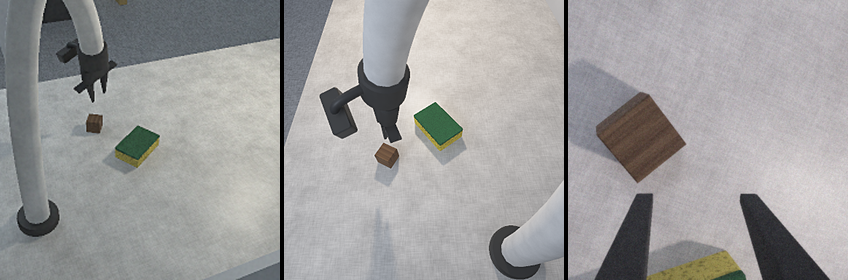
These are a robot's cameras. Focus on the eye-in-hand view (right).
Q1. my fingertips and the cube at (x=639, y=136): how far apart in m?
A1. 0.074

